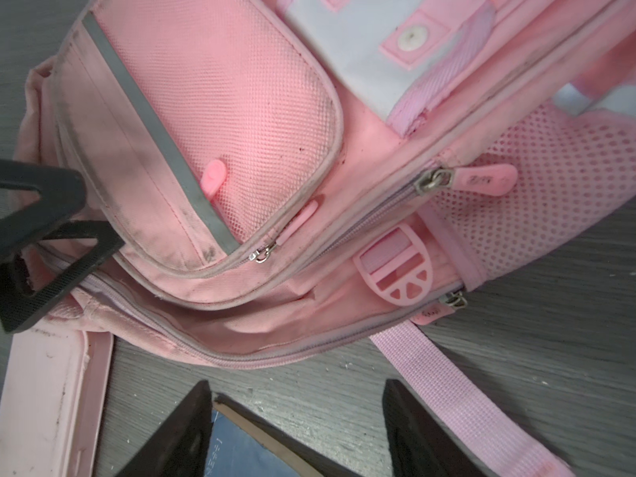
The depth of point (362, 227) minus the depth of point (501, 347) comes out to -24 mm.
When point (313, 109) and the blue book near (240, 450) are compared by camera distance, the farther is the blue book near (240, 450).
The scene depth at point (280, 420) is 178 mm.
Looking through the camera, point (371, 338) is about 169 mm away.
